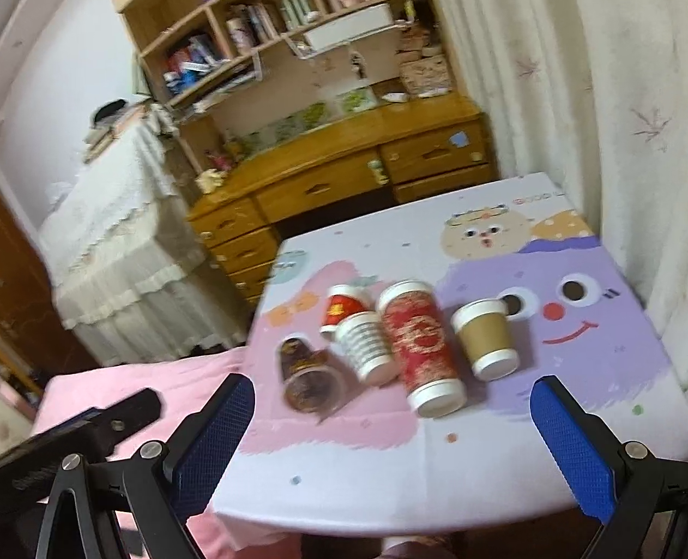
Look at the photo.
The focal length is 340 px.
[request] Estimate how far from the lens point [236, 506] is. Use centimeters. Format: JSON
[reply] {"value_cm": 38}
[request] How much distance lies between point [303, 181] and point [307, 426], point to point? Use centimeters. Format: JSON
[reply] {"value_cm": 89}
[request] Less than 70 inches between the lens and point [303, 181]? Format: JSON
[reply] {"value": true}
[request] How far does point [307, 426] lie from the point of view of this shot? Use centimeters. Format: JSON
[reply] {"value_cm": 45}
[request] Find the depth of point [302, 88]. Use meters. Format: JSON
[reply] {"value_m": 1.41}
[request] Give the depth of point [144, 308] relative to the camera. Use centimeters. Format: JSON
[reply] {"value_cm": 144}
